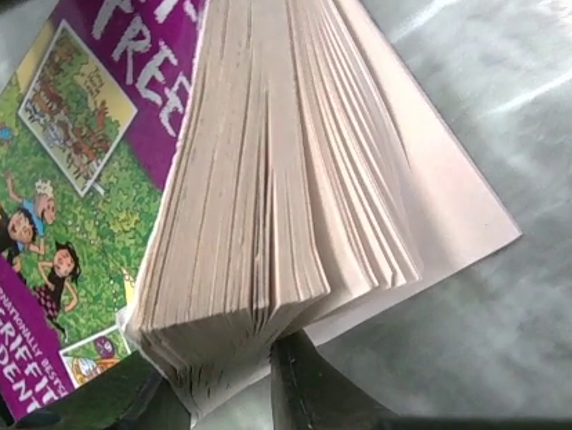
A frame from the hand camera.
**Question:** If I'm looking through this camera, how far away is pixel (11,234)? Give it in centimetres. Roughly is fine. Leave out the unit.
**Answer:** 19

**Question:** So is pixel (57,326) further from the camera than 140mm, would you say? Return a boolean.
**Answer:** true

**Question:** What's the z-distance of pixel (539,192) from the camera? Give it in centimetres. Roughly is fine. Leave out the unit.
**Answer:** 14

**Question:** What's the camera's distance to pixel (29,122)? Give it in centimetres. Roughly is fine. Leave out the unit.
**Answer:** 18

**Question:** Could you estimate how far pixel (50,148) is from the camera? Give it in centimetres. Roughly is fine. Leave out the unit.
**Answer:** 17

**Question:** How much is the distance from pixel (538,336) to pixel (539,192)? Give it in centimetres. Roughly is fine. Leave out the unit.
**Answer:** 4

